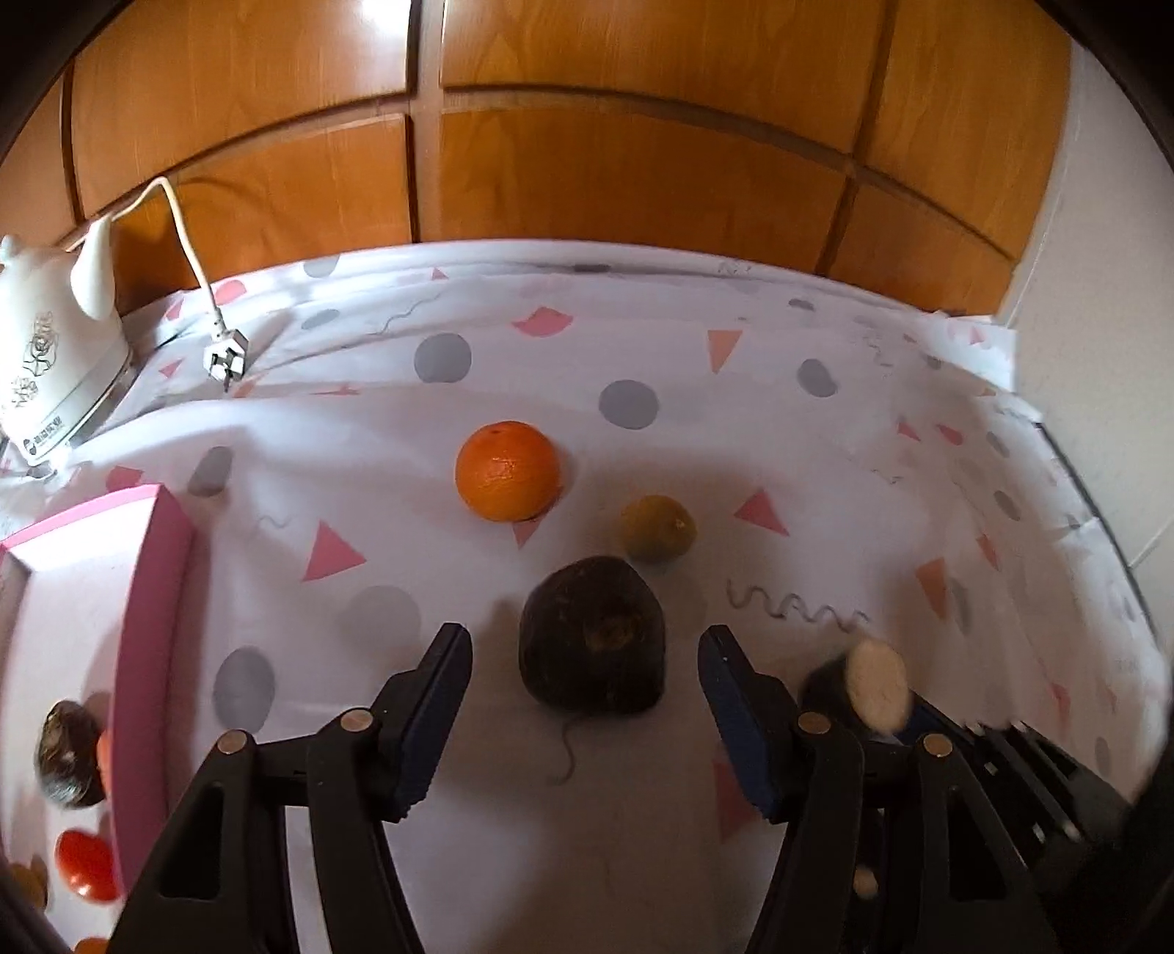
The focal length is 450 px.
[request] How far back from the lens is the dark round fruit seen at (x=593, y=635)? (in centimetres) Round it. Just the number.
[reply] 12
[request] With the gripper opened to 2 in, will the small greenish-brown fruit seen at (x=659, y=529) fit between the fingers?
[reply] Yes.
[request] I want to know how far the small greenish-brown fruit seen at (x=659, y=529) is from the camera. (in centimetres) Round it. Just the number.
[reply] 16
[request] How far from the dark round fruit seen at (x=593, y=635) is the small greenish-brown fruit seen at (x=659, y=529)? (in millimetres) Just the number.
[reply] 53
